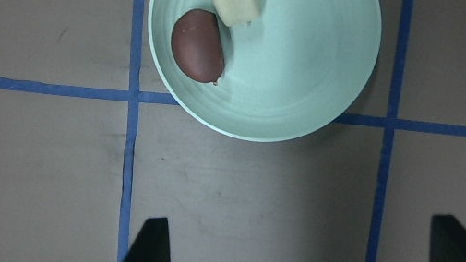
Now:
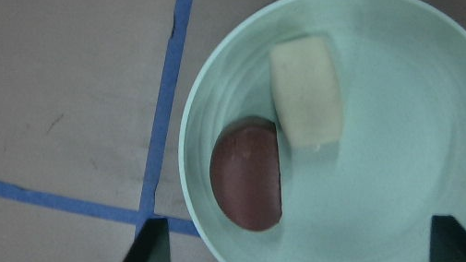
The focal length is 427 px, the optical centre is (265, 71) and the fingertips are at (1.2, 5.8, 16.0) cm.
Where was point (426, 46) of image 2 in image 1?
out of view
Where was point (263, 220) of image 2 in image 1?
[210, 72]
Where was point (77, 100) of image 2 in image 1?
[76, 15]
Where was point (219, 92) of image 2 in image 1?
out of view
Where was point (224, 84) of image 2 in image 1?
out of view
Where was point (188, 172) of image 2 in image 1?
[157, 51]
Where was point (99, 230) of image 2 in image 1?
[102, 108]
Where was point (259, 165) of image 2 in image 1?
[203, 35]
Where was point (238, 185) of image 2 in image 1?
[190, 50]
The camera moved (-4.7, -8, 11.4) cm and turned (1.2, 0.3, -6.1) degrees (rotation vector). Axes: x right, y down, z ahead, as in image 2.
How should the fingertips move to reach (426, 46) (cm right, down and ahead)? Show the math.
Same point in image 1: out of view, so can't triangulate
Estimated depth ≈ 25.8 cm
Right of the camera = (x − centre x) × depth ÷ focal length = (426 − 265) × 25.8 ÷ 427 = 9.7 cm
Down from the camera = (y − centre y) × depth ÷ focal length = (46 − 71) × 25.8 ÷ 427 = -1.5 cm
Offset = (right, down, depth) − fingertips = (9.7, -1.5, 25.8) − (1.2, 5.8, 16.0) = (8.5, -7.3, 9.8) cm
Is that point where the fingertips would close? no
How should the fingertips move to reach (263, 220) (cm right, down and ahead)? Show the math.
Same point in image 1: (210, 72)
Lens distortion: small
Corrected for the turn = (210, 72) rotated by (-1.2, -0.3, 6.1) degrees = (207, 75)
Parallax in y = 75 − 220 = -145 px
Pixels from centre = 75 − 71 = 4 px
Depth = (focal length × move down − pixels from centre × move ahead) ÷ parallax = (427 × (-8) − 4 × 11.4) ÷ (-145) = (-3416 − 45.6) ÷ (-145) = -3461.6 ÷ (-145) = 23.9 cm
Right of the camera = (x − centre x) × depth ÷ focal length = (263 − 265) × 23.9 ÷ 427 = -0.1 cm
Down from the camera = (y − centre y) × depth ÷ focal length = (220 − 71) × 23.9 ÷ 427 = 8.3 cm
Offset = (right, down, depth) − fingertips = (-0.1, 8.3, 23.9) − (1.2, 5.8, 16.0) = (-1.3, 2.5, 7.9) cm
Is that point where the fingertips would close? no
